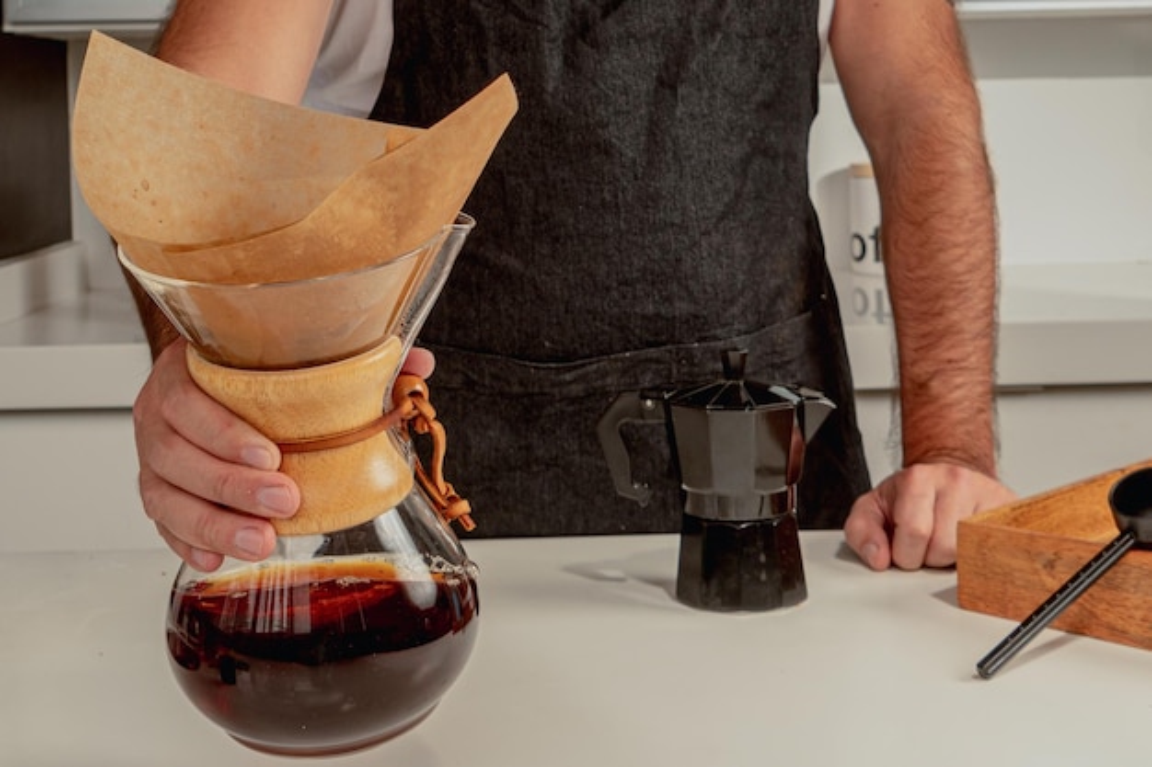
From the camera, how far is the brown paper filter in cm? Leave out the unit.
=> 102.9
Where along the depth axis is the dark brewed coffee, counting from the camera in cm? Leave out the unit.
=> 102.6
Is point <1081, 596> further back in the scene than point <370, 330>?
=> Yes.
